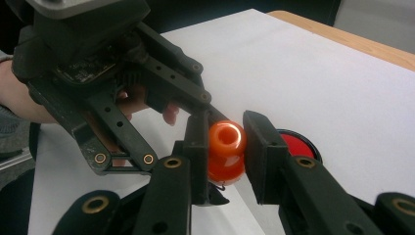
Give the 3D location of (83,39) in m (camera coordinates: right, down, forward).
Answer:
(-0.049, -0.031, 0.084)

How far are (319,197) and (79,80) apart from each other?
11.2 centimetres

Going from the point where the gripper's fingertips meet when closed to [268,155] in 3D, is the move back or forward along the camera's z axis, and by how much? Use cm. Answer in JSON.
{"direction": "back", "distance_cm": 3.8}

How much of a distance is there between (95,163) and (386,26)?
1779 millimetres

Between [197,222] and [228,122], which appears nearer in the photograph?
[228,122]

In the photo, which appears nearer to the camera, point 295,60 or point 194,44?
point 295,60

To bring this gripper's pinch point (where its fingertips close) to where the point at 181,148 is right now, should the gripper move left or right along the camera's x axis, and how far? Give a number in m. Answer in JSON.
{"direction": "left", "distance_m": 0.019}

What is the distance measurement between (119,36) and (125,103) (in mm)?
71

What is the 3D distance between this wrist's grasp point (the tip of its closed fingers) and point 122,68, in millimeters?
67

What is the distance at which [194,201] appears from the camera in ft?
0.250

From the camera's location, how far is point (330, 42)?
390 mm

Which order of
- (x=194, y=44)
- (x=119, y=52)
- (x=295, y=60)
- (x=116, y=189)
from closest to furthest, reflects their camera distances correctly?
1. (x=119, y=52)
2. (x=116, y=189)
3. (x=295, y=60)
4. (x=194, y=44)

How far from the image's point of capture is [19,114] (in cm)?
15.8

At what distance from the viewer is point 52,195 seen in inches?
8.19

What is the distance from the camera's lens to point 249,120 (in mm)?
95

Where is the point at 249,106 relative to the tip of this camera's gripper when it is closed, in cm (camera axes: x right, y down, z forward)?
(4.8, -2.1, 16.8)

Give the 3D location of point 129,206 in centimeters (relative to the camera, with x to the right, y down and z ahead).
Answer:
(-2.3, 2.7, 6.3)

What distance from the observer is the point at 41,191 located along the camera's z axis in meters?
0.212

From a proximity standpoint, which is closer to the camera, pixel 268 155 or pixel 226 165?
pixel 268 155

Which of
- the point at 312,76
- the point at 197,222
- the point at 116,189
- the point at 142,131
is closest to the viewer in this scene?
the point at 197,222

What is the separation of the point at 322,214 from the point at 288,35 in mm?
438

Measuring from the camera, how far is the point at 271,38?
1.373ft

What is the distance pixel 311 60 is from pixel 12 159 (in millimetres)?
1427

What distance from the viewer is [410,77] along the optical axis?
29.8 cm

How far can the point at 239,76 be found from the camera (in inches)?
13.10

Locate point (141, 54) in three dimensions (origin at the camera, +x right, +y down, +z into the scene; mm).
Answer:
(-38, -36, 122)

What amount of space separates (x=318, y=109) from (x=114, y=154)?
9.64 inches
